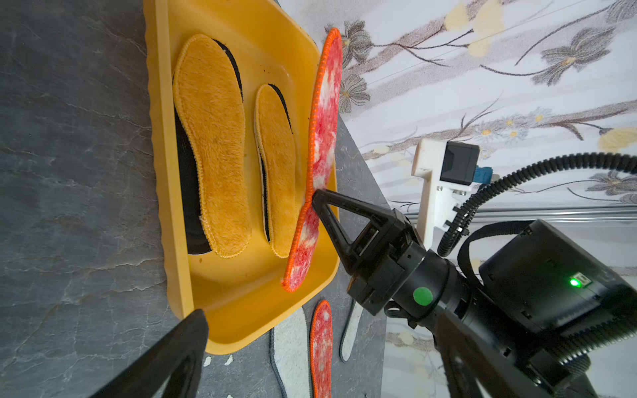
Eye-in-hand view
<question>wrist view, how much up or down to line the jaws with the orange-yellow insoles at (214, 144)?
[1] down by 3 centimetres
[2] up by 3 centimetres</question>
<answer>[2] up by 3 centimetres</answer>
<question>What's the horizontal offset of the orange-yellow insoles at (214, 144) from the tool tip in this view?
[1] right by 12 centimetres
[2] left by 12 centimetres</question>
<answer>[2] left by 12 centimetres</answer>
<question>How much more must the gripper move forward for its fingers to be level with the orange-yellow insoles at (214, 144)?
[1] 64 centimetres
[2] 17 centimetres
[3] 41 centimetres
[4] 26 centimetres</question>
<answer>[2] 17 centimetres</answer>
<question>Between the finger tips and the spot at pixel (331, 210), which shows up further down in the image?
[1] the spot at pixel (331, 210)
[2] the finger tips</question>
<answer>[2] the finger tips</answer>
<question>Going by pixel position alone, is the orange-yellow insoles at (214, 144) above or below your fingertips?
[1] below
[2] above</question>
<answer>[2] above</answer>
